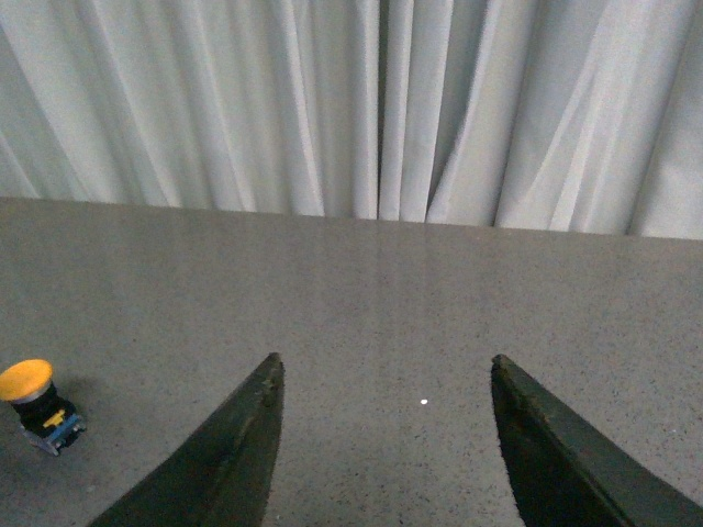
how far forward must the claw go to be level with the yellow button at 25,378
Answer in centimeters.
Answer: Around 16.2 centimeters to go.
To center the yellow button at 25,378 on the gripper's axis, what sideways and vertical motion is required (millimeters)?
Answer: Shift 252 millimeters to the left and 163 millimeters down.
